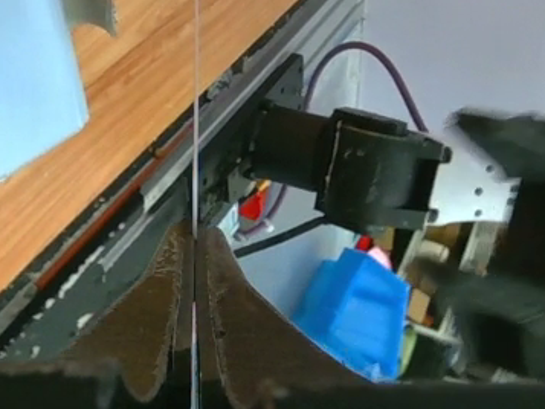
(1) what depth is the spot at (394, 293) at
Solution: 899 mm from the camera.
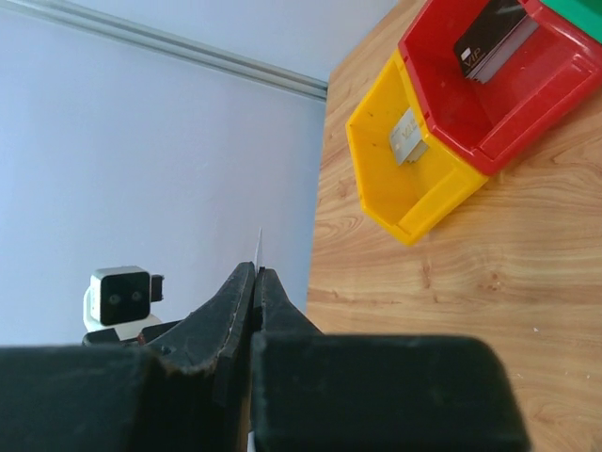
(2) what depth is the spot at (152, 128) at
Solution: 737 mm from the camera.
